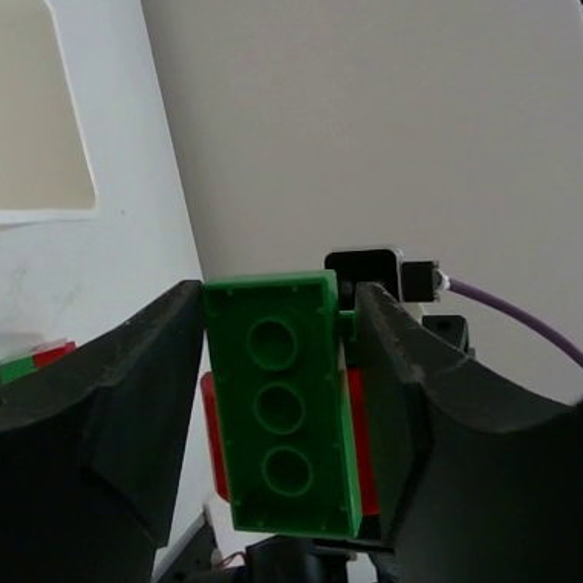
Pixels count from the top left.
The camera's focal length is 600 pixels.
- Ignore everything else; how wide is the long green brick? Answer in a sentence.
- From the image, the width of the long green brick is estimated at 3.1cm.
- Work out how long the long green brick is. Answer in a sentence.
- The true length of the long green brick, not its pixel size, is 6.1cm.
